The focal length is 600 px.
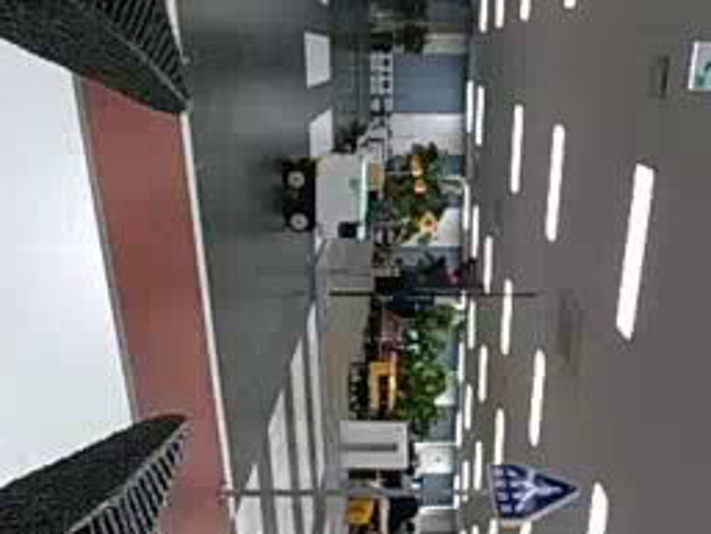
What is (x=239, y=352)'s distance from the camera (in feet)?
13.051

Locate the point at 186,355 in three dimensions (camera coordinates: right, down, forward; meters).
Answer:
(-0.809, 0.431, 3.036)

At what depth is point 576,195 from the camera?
18.285 feet

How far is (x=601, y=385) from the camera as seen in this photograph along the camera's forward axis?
483.4cm

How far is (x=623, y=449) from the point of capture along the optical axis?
4.346 meters

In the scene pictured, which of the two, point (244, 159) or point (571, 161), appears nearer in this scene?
point (244, 159)

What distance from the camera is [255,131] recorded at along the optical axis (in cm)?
440.6

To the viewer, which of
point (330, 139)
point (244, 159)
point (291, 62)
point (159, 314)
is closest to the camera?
point (159, 314)

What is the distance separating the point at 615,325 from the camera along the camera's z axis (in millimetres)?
4527

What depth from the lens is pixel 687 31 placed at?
10.807 feet

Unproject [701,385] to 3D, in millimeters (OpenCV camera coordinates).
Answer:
(1933, 668, 3141)

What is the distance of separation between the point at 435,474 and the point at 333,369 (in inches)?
245.06

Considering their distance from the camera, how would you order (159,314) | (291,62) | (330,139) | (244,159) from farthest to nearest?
(330,139), (291,62), (244,159), (159,314)

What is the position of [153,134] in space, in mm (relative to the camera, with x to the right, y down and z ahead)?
(-842, -563, 2638)

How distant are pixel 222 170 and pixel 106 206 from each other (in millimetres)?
1433

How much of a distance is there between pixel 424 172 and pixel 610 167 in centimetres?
565.4

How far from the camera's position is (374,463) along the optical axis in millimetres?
7697

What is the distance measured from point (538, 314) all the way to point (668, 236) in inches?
145.98

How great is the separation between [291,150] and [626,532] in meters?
4.307

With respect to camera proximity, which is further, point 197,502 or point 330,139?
point 330,139

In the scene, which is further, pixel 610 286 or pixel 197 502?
pixel 610 286

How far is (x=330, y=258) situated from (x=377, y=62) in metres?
8.194

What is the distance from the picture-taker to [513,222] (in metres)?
8.793
